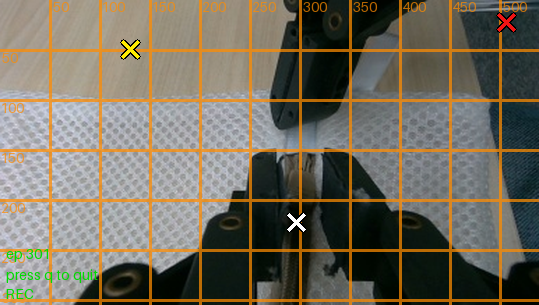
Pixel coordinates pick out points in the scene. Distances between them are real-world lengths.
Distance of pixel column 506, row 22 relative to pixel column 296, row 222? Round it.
about 116 centimeters

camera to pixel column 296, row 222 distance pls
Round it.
about 10 centimeters

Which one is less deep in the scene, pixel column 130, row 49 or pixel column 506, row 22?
pixel column 130, row 49

